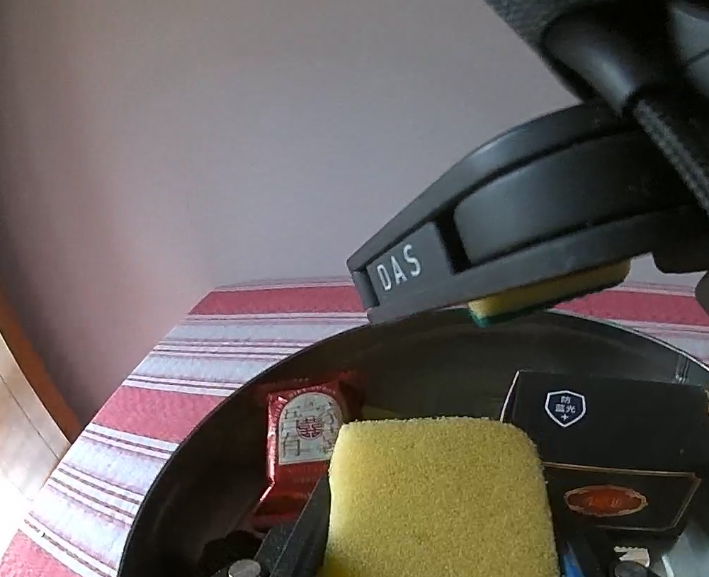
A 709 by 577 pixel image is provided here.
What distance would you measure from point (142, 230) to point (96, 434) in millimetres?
293

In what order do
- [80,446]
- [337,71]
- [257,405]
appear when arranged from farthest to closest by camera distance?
[337,71] > [80,446] > [257,405]

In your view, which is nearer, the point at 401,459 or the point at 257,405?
the point at 401,459

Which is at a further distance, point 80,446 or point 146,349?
point 146,349

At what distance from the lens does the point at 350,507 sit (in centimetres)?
9.0

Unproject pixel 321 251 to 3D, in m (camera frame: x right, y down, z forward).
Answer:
(-0.038, -0.042, 0.502)

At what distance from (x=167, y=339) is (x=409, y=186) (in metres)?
0.31

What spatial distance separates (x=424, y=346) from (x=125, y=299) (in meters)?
0.54

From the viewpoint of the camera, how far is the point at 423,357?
0.25 metres

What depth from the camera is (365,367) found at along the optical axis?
0.788 feet

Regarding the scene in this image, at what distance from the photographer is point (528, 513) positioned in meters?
0.08

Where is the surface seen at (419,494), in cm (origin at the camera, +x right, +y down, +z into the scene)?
(1.4, 4.6, 9.0)

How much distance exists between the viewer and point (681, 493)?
0.11 m

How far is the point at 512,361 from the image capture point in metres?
0.24

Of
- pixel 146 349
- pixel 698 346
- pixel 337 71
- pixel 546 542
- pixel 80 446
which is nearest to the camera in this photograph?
pixel 546 542

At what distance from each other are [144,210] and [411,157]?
34.7cm

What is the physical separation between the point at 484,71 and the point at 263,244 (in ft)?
1.01

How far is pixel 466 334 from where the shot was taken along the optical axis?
25.1cm

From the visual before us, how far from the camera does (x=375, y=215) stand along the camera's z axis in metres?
0.47

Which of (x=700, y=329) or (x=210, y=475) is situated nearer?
(x=210, y=475)

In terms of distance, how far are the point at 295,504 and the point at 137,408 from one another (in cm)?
24.7

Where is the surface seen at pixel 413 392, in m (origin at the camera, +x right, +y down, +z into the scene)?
(0.033, 0.057, 0.235)

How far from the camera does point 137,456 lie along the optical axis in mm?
301
